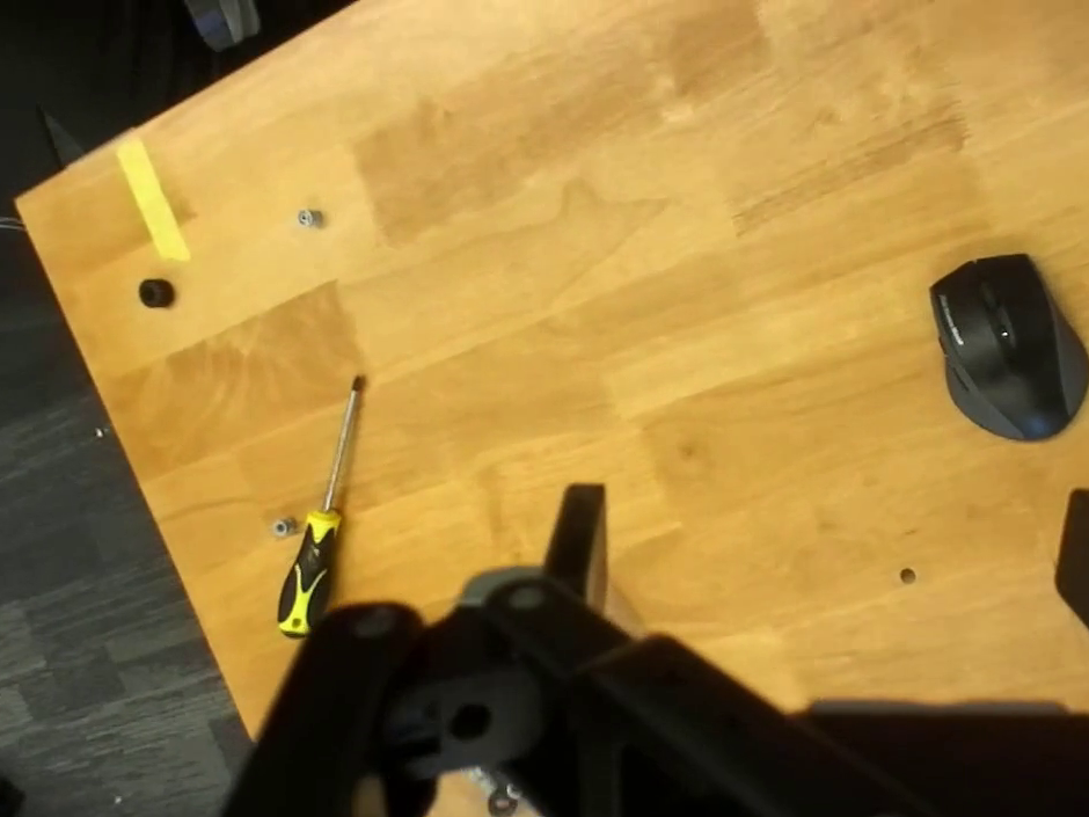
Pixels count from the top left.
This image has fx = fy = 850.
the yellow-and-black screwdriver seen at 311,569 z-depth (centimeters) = 60
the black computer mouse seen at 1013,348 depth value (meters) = 0.44
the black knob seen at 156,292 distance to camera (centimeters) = 61
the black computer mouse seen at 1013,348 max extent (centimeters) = 10
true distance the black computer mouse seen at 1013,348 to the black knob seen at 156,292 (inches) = 23
